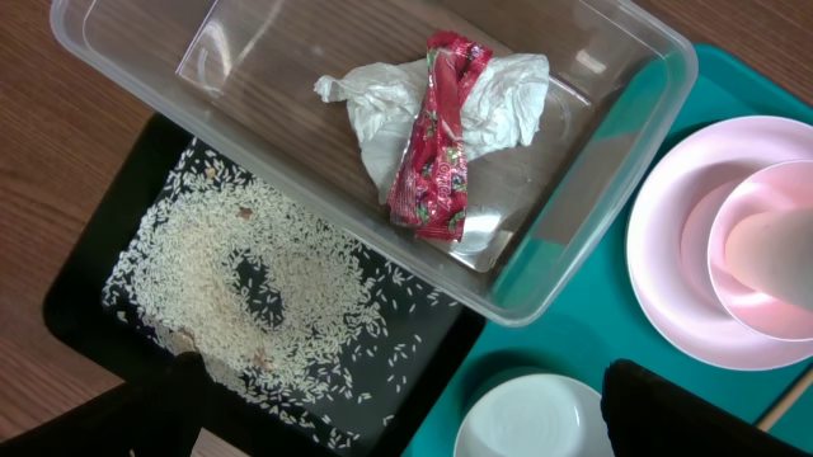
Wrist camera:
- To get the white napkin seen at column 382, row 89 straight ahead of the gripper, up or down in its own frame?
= up
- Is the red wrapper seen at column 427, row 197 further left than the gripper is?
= No
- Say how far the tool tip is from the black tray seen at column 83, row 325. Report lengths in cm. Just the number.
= 33.3
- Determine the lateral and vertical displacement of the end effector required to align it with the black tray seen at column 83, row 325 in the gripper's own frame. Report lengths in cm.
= 24.9 to the left and 13.2 down
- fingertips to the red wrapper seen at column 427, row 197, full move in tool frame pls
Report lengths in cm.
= 1.3 to the right, 2.7 down and 18.0 forward
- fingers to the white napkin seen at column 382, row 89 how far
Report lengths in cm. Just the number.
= 20.6
